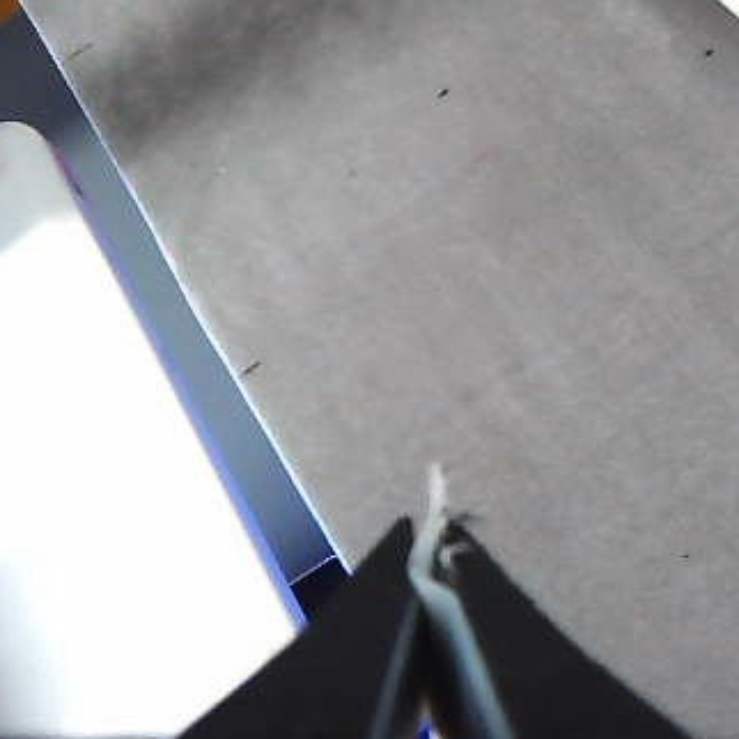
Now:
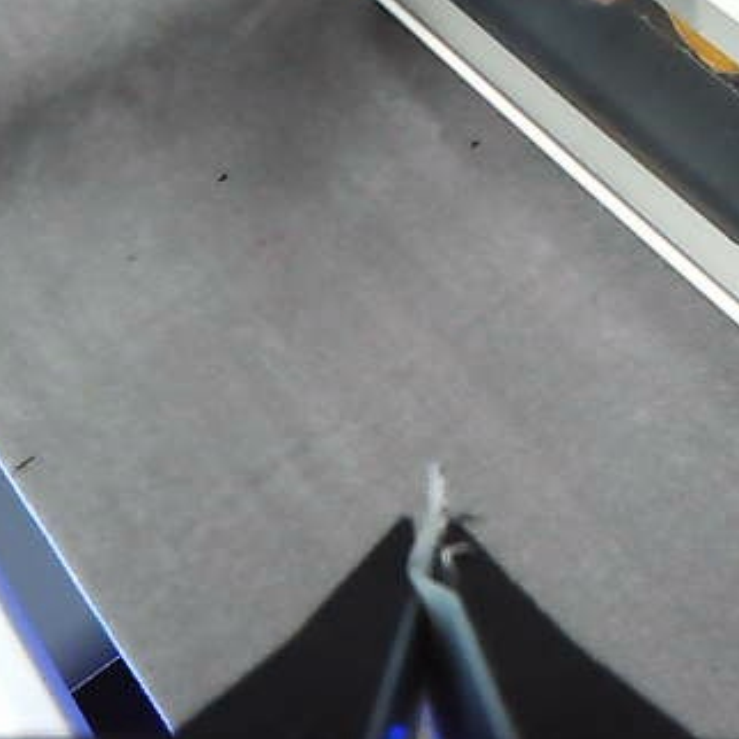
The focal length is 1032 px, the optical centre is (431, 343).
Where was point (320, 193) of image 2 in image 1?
[541, 109]
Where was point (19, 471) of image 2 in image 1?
[246, 375]
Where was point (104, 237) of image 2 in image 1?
[327, 152]
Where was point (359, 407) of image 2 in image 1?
[575, 328]
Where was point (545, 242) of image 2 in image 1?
out of view
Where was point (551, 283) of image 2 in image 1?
out of view
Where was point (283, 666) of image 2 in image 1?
on the gripper
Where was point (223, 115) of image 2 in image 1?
[446, 29]
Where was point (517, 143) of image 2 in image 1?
out of view
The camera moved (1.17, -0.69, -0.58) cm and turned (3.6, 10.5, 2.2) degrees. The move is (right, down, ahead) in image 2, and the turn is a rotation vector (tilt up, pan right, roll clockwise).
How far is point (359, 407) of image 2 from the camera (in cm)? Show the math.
In image 1: (575, 328)
Lens distortion: small
With the camera's turn undone = (575, 328) rotated by (-3.6, -10.5, -2.2) degrees = (386, 391)
Shift in x = 386 - 359 = 27 px
Pixels from centre = 386 - 431 = -45 px
Depth = (focal length × move right - pixels from centre × move ahead) / shift = (1032 × 1.17 - (-45) × (-0.58)) / 27 = (1207.44 - 26.1) / 27 = 1181.34 / 27 = 43.8 cm
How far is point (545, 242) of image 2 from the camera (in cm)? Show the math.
In image 1: out of view, so can't triangulate
Depth ≈ 45.9 cm
